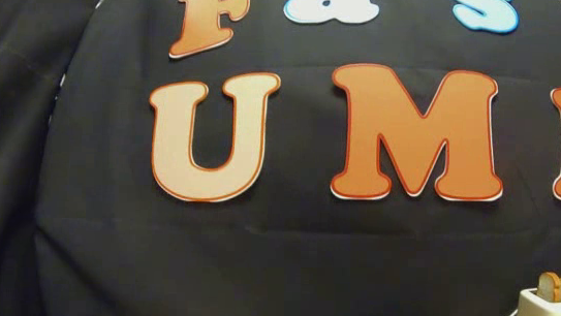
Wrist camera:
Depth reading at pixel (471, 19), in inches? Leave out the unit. 25.7
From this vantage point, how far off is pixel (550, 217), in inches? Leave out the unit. 20.2
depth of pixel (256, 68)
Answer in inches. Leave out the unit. 28.5
